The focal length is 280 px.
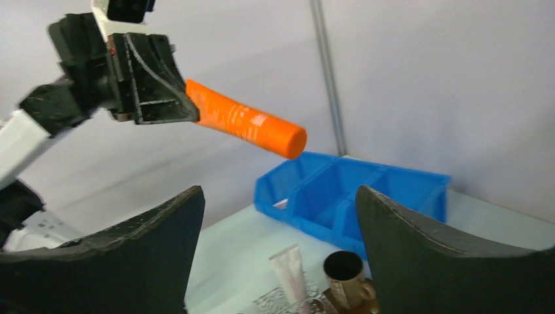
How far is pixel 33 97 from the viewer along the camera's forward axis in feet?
1.152

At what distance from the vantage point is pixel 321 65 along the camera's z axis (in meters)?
0.995

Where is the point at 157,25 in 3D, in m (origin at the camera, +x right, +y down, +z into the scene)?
(-0.315, -0.342, 0.720)

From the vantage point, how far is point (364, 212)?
0.445 ft

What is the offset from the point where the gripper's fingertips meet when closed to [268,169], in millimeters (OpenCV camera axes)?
(-38, 20, 839)

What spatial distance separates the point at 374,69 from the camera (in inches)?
32.98

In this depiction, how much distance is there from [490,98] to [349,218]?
1.308ft

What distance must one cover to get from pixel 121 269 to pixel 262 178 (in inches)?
30.10

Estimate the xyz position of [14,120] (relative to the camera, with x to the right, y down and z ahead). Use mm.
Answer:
(-346, -49, 363)

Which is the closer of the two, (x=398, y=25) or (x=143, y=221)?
(x=143, y=221)

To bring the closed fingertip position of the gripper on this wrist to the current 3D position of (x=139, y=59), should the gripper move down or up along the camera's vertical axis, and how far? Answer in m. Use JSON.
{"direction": "up", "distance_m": 0.120}

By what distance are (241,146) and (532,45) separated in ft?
2.400

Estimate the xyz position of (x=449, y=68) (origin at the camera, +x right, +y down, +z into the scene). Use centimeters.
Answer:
(39.5, -20.9, 64.7)

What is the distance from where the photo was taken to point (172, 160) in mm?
821

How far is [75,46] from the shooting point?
327 millimetres

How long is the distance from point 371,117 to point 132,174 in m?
0.749

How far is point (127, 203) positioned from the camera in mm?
788

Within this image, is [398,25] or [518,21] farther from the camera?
[398,25]

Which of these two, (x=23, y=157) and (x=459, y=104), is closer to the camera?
(x=23, y=157)

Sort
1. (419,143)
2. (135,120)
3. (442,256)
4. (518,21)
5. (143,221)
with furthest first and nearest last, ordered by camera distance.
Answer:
(419,143) → (518,21) → (135,120) → (143,221) → (442,256)

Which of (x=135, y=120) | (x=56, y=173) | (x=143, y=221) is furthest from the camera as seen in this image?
(x=56, y=173)

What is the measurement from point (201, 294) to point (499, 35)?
81.8cm

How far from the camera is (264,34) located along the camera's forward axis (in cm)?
86.8

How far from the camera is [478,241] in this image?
0.076 meters

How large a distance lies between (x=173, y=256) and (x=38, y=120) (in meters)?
0.380

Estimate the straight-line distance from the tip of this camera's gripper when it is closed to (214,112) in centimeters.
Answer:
13.2

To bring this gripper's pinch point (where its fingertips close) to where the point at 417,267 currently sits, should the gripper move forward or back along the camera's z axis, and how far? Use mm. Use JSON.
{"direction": "back", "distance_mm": 66}
